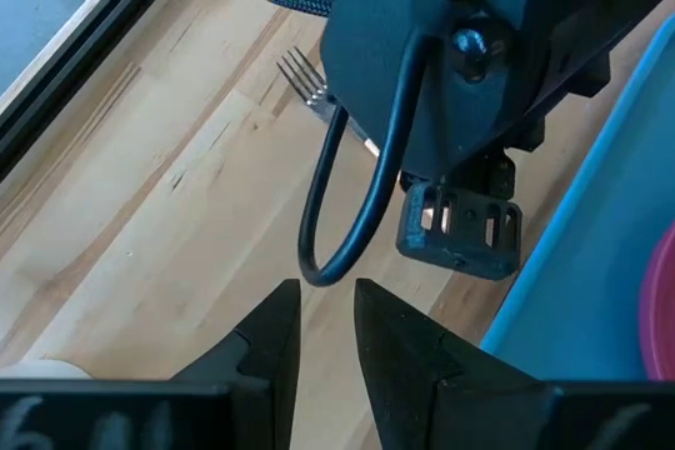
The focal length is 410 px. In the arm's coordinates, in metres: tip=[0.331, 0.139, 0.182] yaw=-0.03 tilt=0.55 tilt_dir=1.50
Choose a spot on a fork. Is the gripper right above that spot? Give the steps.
Fork: at (301, 73)
Spot straight below the gripper: (303, 306)
Error right in the picture ≈ 0.000 m
Error up in the picture ≈ 0.184 m
Picture right, in the arm's axes = (cos(yaw), sin(yaw)) = (cos(-0.03), sin(-0.03)) = (1.000, -0.030)
Picture up, in the arm's axes = (-sin(yaw), cos(yaw)) = (0.030, 1.000)
Move = error right · picture right + error up · picture up = 0.000 · (1.000, -0.030) + 0.184 · (0.030, 1.000) = (0.006, 0.184) m
New position = tip + move = (0.331, 0.139) + (0.006, 0.184) = (0.337, 0.323) m
Length of the move = √(0.006² + 0.184²) = 0.184 m
Lined up (within 0.02 m)? 0.184 ≥ 0.02, so no
